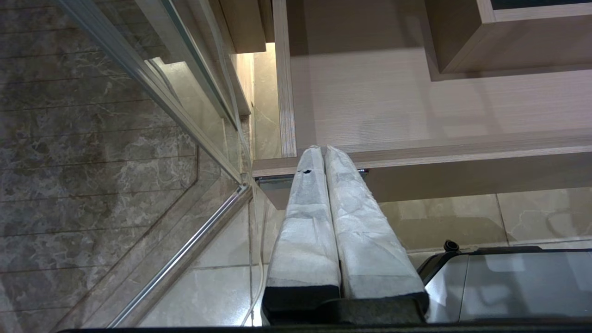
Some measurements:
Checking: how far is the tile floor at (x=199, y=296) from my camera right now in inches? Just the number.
25.3

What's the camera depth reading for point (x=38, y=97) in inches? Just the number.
29.6

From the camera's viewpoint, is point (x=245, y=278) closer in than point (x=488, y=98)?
nope

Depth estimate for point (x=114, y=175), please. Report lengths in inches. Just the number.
27.3

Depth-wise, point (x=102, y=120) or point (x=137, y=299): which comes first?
point (x=137, y=299)

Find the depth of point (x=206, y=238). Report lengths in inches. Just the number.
25.8

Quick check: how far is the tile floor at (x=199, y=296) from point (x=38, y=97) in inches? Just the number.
25.3

